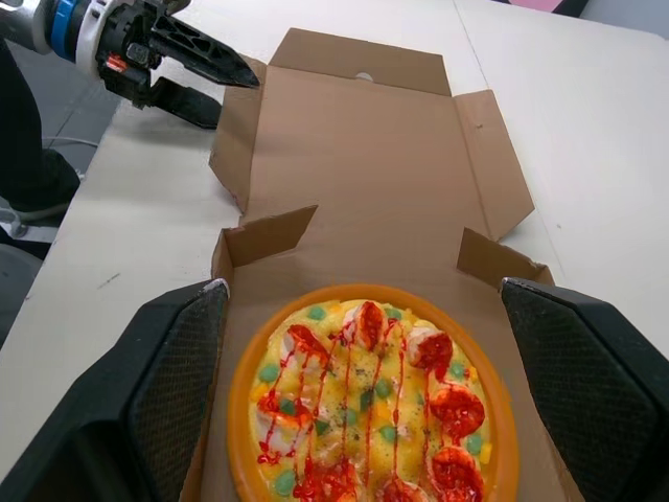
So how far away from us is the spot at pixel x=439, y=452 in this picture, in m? Around 0.214 m.
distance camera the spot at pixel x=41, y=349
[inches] Around 9.3 in.
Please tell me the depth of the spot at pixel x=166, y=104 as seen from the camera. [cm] Around 35.1 cm.
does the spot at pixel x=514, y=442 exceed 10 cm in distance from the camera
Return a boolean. True
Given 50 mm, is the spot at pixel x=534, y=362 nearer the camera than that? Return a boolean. False
